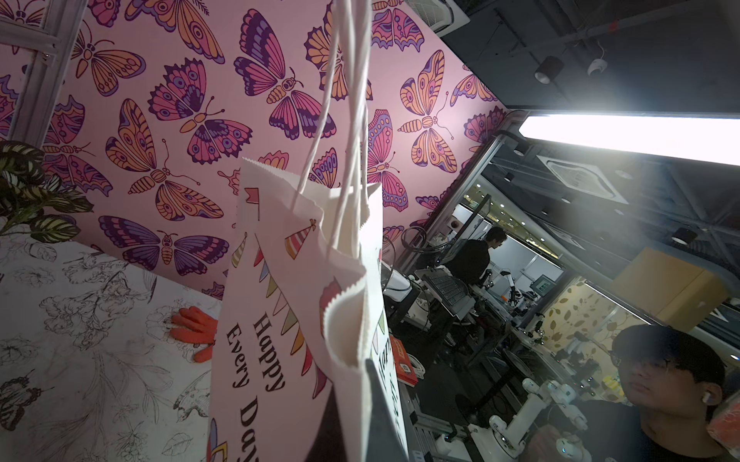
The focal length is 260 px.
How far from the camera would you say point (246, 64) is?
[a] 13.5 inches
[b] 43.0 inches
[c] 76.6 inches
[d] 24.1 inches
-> [d]
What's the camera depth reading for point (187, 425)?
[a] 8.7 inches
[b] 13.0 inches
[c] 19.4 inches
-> [c]
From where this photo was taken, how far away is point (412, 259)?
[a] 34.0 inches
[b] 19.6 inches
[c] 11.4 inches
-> [a]
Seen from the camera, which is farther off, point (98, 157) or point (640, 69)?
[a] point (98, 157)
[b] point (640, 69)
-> [b]
